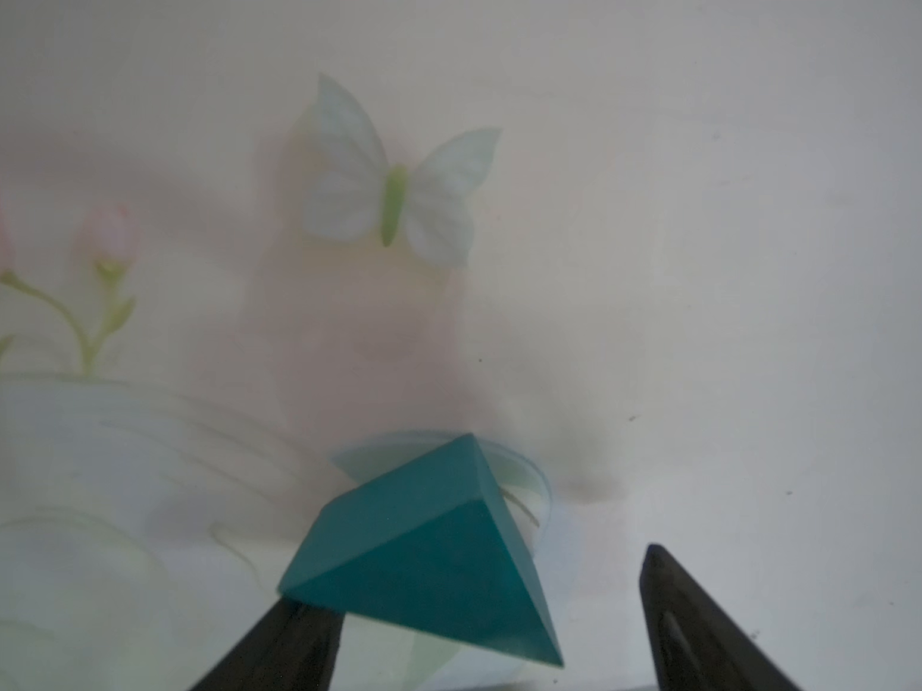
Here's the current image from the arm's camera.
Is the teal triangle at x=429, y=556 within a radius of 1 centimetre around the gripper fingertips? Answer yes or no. no
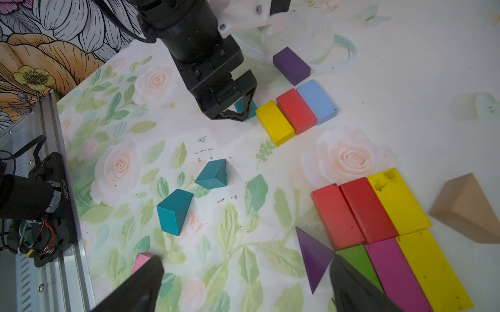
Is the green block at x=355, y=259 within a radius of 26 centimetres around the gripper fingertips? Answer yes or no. yes
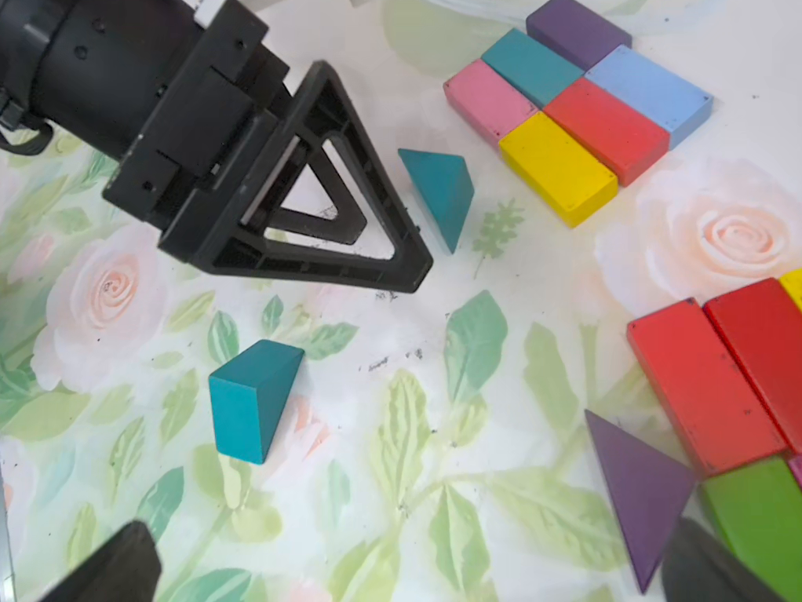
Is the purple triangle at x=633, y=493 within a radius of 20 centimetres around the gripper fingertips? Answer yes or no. yes
